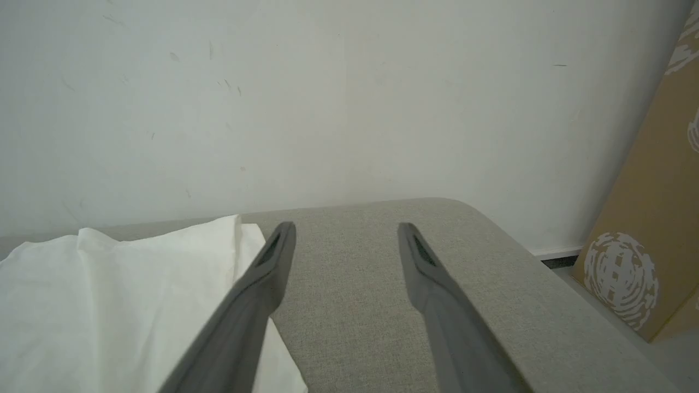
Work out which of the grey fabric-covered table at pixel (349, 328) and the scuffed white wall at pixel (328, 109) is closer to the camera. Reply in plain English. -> From the camera's viewpoint, the closer of the grey fabric-covered table at pixel (349, 328) and the scuffed white wall at pixel (328, 109) is the grey fabric-covered table.
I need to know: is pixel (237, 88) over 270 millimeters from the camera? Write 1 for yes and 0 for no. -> 1
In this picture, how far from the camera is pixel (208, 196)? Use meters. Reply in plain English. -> The z-distance from the camera to pixel (208, 196) is 0.577 meters.
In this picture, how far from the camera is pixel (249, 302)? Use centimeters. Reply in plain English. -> Looking through the camera, pixel (249, 302) is about 7.3 centimeters away.
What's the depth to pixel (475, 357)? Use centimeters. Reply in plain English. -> Relative to the camera, pixel (475, 357) sits at a depth of 6.0 centimeters.
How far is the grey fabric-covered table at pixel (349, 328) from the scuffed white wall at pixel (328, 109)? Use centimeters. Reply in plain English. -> A string stretched from the grey fabric-covered table at pixel (349, 328) to the scuffed white wall at pixel (328, 109) would measure 39.6 centimeters.
